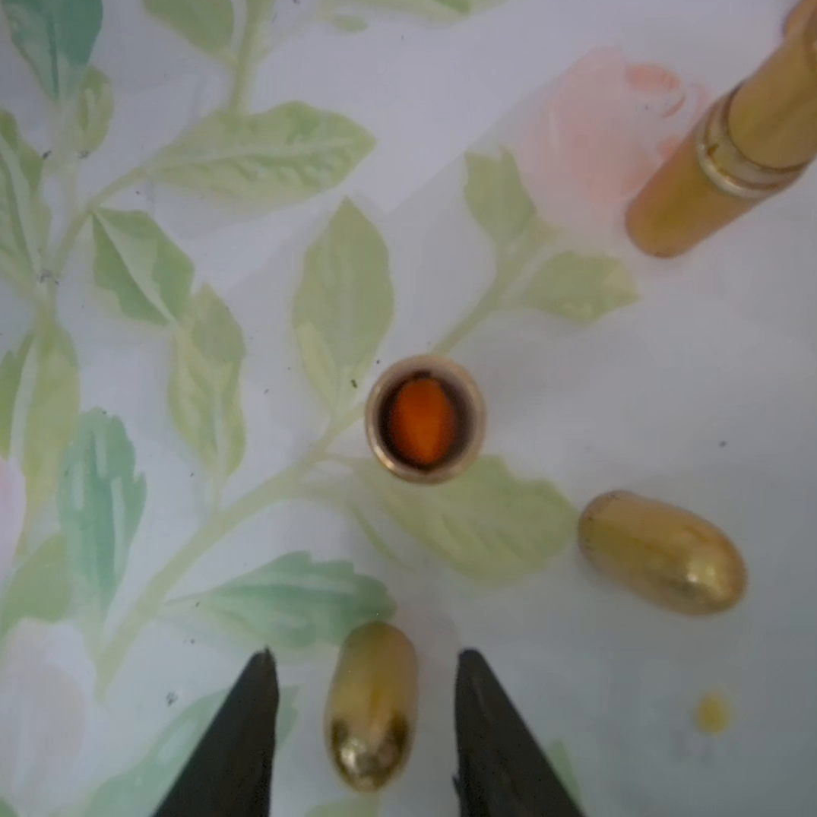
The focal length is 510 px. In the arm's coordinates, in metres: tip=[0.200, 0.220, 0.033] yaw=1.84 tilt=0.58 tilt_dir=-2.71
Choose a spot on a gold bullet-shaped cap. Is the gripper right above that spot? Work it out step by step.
Gold bullet-shaped cap: pixel (370, 703)
Going straight down, the gripper lands at: (370, 656)
Gap right in the picture ~ 0.001 m
Gap up in the picture ~ -0.005 m
Picture right, in the arm's axes = (cos(yaw), sin(yaw)) = (cos(1.84), sin(1.84)) = (-0.266, 0.964)
Picture up, in the arm's axes = (-sin(yaw), cos(yaw)) = (-0.964, -0.266)
Move = gap right * picture right + gap up * picture up = 0.001 * (-0.266, 0.964) + (-0.005) * (-0.964, -0.266) = (0.005, 0.002) m
Goal = tip + move = (0.200, 0.220) + (0.005, 0.002) = (0.205, 0.222) m
Distance to move = sqrt(0.005**2 + 0.002**2) = 0.005 m
Lined up (within 0.02 m)? 0.005 < 0.02, so yes
